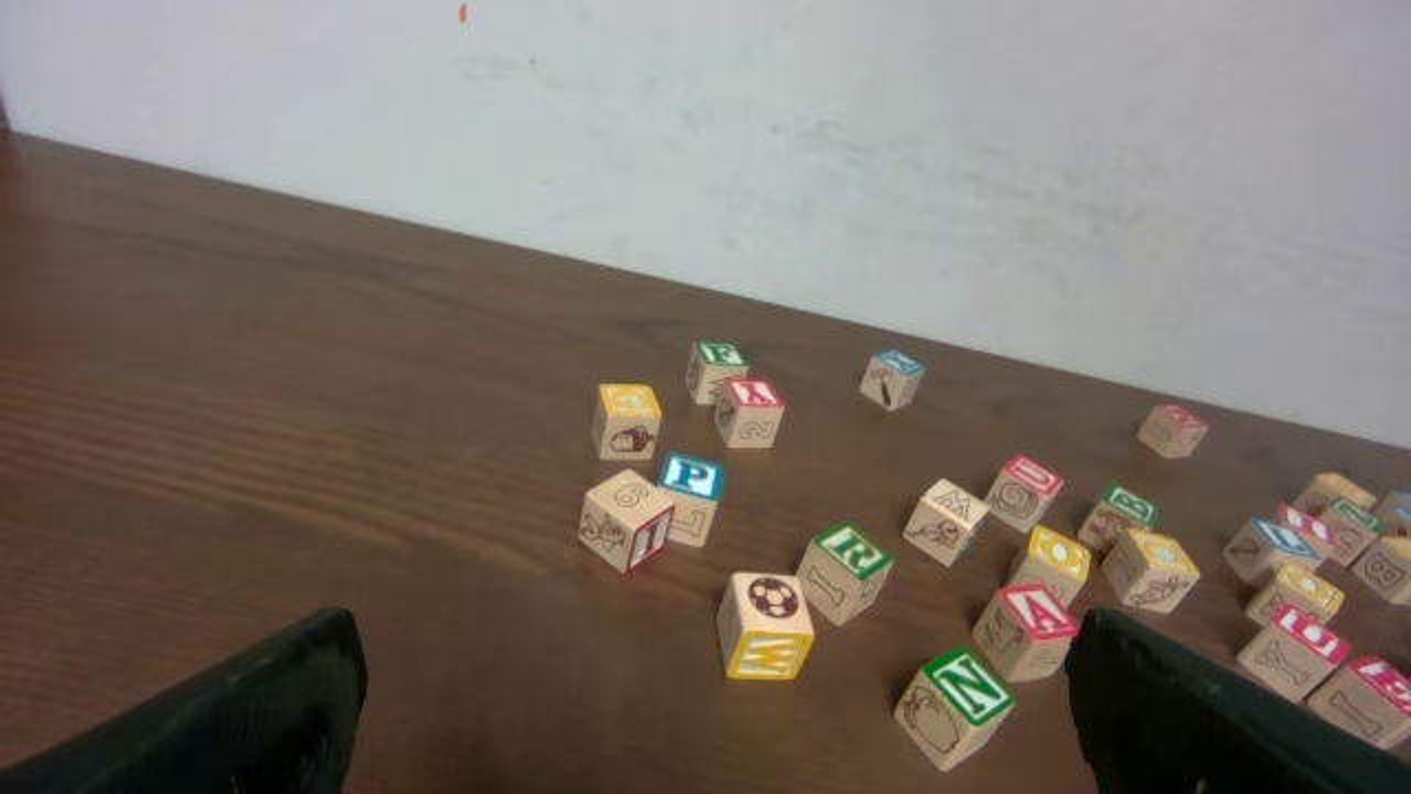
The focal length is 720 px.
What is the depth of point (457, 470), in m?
0.35
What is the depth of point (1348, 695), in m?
0.34
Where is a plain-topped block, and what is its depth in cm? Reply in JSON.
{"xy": [949, 514], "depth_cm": 37.0}
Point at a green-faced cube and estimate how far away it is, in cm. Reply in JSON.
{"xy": [1125, 510], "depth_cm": 41.3}
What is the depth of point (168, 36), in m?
0.52
